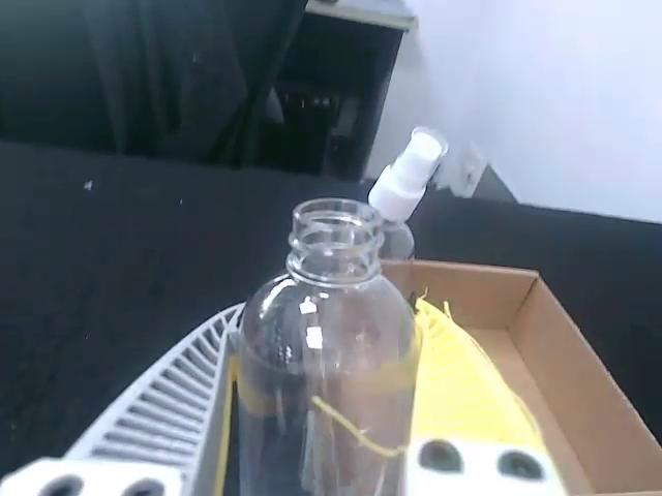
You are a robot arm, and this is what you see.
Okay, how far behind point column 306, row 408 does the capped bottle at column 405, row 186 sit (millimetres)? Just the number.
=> 112
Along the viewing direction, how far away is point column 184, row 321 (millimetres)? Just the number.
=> 309
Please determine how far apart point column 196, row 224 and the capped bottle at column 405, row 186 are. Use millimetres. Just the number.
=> 240
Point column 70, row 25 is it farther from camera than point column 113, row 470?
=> yes
